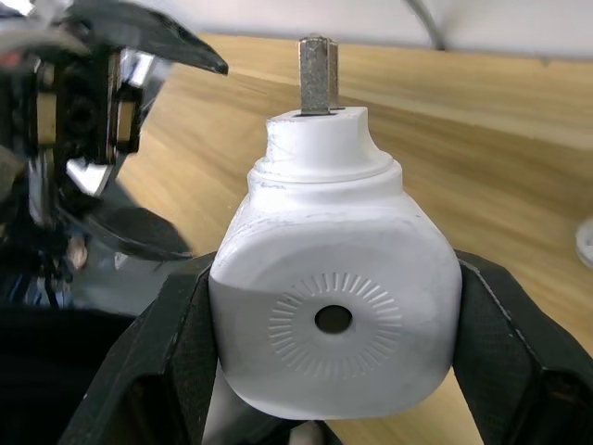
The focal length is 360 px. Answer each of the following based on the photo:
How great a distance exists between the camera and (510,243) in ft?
0.68

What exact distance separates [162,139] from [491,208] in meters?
0.52

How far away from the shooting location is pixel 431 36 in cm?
28.9

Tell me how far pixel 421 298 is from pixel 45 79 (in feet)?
0.53

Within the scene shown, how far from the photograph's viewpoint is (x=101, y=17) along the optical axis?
134 millimetres

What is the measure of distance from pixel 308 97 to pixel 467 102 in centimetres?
20.6

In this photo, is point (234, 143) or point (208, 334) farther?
point (234, 143)

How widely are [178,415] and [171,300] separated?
21 millimetres

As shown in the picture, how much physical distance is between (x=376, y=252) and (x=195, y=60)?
0.297ft

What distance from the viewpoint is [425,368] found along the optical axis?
83mm

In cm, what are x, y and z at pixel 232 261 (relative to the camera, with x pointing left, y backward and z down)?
(1.3, -7.6, 0.9)

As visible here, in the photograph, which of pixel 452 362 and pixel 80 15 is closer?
pixel 452 362

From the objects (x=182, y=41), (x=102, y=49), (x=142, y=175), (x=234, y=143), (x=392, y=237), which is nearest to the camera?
(x=392, y=237)

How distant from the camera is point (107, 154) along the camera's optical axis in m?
0.18

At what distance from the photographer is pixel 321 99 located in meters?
0.08

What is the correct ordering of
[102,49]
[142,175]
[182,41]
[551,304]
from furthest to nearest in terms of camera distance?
1. [142,175]
2. [551,304]
3. [102,49]
4. [182,41]

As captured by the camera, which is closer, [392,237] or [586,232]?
[392,237]

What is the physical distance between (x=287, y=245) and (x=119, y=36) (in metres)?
0.11

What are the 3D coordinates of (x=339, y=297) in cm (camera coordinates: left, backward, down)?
(-0.9, -7.7, 1.7)

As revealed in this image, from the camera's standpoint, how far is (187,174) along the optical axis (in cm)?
50.6

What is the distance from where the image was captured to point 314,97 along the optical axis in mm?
80

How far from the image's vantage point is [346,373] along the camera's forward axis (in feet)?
0.28

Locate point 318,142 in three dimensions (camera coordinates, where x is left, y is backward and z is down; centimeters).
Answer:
(-0.4, -7.4, -1.6)
